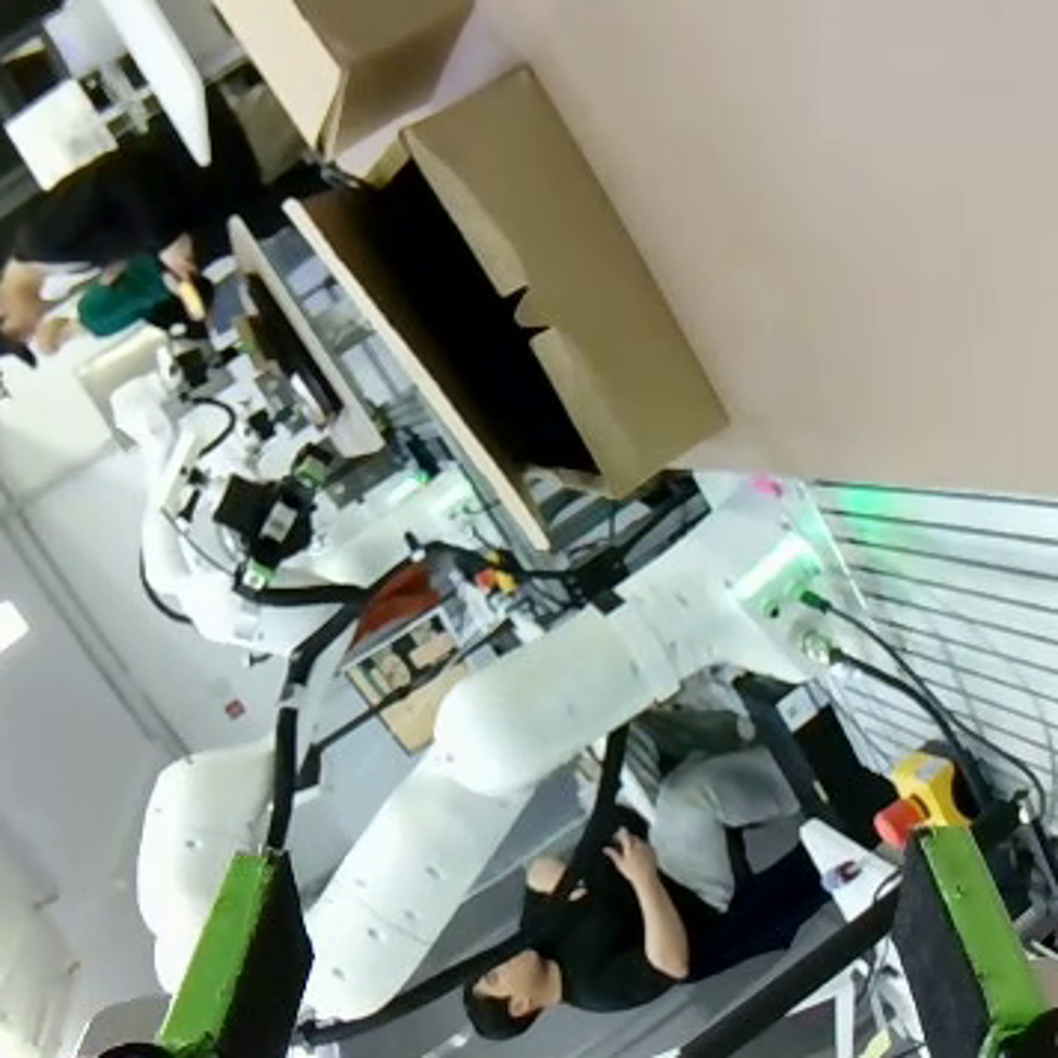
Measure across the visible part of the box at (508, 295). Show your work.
True size: about 23.8 cm
Opposite edges: (404, 134), (633, 489)
Size in the image = sqrt((633 - 404)^2 + (489 - 134)^2) = 422 px
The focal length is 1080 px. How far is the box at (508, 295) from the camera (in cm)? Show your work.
Depth = focal length * true size / size in the image = 1080 * 23.8 / 422 = 60.9 cm
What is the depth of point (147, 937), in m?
3.834
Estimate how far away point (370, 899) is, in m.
0.910
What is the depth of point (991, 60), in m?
0.276
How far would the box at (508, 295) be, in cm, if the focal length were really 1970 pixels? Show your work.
Depth = focal length * true size / size in the image = 1970 * 23.8 / 422 = 111.1 cm
